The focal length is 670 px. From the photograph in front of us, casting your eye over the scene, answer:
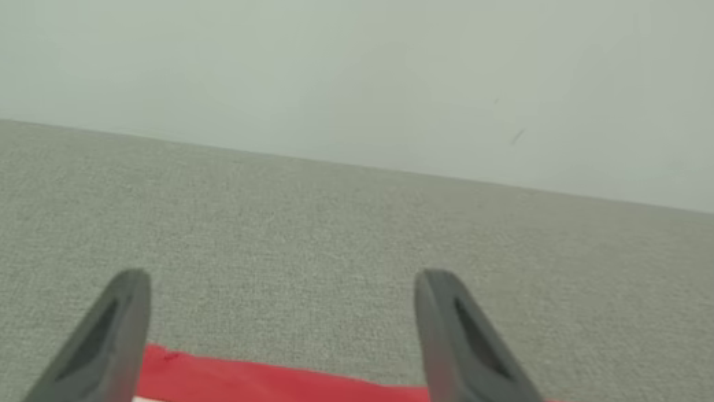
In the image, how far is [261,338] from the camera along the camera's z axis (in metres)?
0.28

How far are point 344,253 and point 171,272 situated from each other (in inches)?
3.69

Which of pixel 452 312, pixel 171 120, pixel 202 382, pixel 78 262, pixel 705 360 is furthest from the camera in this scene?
pixel 171 120

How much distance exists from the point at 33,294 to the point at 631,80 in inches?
22.63

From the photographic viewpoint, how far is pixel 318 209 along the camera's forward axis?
1.305 ft

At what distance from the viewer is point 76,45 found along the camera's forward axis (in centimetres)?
54.5

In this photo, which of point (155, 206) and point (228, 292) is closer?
point (228, 292)

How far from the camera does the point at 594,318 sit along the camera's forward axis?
1.148 feet

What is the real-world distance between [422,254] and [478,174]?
0.32 m

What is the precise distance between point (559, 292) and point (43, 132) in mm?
342

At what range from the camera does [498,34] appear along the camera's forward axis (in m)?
0.62

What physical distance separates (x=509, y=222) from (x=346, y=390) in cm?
22.3

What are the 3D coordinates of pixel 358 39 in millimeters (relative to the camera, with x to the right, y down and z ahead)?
(-2, -141, 592)

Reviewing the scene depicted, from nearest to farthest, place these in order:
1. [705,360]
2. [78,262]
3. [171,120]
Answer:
1. [78,262]
2. [705,360]
3. [171,120]

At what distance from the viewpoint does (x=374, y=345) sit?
0.956 feet

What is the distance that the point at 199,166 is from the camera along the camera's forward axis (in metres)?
0.42

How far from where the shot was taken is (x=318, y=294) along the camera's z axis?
0.32m

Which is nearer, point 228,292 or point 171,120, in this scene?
point 228,292

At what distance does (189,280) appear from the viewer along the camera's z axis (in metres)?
0.30

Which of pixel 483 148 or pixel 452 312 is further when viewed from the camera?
pixel 483 148

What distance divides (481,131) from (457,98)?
0.04 meters

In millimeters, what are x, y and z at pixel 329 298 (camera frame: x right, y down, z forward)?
(-14, 46, 315)

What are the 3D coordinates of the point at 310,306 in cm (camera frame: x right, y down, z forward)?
(-2.3, 4.9, 30.6)
